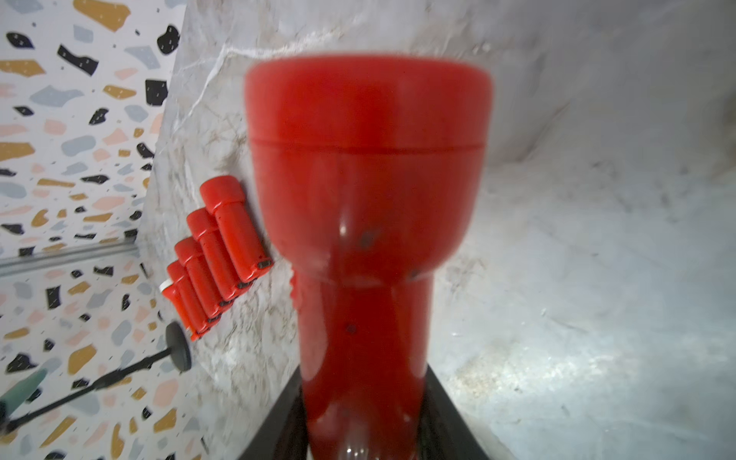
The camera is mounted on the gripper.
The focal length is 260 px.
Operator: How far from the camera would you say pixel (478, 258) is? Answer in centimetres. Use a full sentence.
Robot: Along the camera's viewing axis, pixel (478, 258) is 17 cm out.
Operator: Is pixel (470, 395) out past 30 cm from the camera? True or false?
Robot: False
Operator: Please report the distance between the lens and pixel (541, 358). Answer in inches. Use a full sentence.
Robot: In camera coordinates, pixel (541, 358) has a depth of 6 in.
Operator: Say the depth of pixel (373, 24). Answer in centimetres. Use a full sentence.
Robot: The distance between the lens and pixel (373, 24) is 19 cm.
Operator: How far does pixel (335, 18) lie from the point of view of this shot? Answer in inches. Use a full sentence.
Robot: The distance between the lens and pixel (335, 18) is 8 in.
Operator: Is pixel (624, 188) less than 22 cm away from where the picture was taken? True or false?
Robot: True
